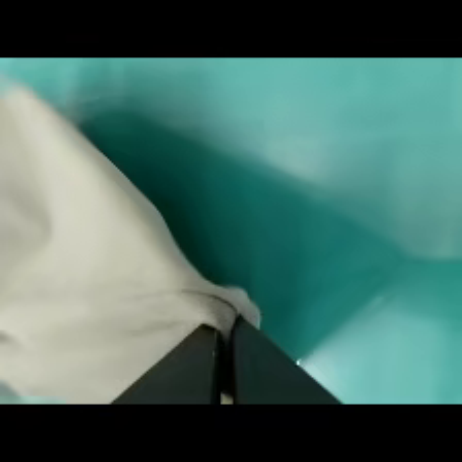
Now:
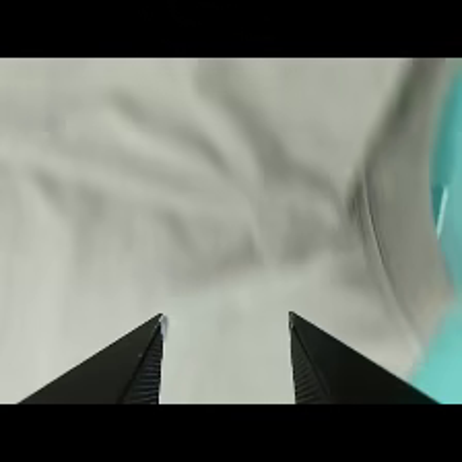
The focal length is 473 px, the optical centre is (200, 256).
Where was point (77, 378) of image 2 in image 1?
on the gripper
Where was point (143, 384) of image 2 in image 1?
on the gripper
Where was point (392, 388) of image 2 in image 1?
on the gripper
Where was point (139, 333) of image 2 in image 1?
on the gripper
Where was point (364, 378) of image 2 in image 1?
on the gripper
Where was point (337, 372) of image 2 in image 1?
on the gripper
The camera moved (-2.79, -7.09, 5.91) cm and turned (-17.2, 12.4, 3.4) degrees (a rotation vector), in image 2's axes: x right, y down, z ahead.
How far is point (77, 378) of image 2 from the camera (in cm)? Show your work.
Match in image 1: it moves with the camera, so can't triangulate
Estimated depth: about 11.5 cm
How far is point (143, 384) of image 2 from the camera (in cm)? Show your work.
Match in image 1: it moves with the camera, so can't triangulate
Estimated depth: about 13.7 cm
